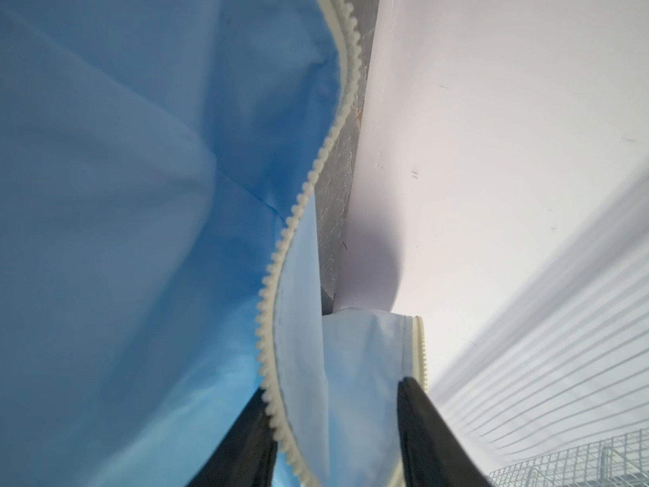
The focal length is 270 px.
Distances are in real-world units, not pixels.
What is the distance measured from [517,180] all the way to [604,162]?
4.5 cm

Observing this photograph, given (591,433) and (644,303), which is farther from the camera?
(591,433)

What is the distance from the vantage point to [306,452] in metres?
0.08

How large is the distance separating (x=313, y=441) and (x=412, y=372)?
116mm

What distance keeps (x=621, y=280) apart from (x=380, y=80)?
0.725 ft

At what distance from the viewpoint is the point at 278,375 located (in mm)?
77

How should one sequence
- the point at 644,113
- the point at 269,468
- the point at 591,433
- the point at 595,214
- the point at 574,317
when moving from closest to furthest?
the point at 269,468
the point at 644,113
the point at 595,214
the point at 574,317
the point at 591,433

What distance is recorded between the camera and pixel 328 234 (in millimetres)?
224

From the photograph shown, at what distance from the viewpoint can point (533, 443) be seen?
339 mm

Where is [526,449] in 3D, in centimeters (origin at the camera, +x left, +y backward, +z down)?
(-26.5, -35.2, 25.1)

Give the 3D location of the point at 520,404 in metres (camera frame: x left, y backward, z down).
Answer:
(-0.227, -0.312, 0.174)

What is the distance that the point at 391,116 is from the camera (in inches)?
8.55

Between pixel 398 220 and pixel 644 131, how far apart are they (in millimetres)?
166

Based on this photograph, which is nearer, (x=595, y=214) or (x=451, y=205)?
(x=595, y=214)

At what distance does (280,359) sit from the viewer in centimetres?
7.8

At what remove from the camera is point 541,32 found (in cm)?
14.7

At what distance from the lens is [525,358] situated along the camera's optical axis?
0.27m

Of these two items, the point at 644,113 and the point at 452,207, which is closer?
the point at 644,113

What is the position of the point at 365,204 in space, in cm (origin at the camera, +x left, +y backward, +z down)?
(-4.3, -28.1, -3.8)

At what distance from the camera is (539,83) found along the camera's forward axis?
0.16 meters

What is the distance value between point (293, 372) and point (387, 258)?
23.7cm

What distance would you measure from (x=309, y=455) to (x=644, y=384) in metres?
0.31

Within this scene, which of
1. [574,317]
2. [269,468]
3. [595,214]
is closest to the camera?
[269,468]
